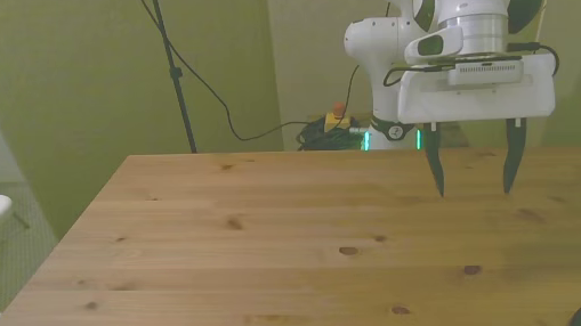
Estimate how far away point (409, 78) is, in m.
0.580
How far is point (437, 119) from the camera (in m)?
0.591
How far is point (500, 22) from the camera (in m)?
0.552
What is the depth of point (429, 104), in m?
0.588
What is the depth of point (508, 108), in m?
0.581
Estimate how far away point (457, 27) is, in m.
0.557
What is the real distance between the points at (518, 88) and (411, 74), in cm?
13.7
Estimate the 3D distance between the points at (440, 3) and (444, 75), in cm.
9.5
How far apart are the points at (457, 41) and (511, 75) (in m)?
0.088
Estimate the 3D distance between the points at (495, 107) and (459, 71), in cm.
6.7
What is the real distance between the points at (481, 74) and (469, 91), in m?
0.025
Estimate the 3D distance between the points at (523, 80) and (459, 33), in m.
0.105
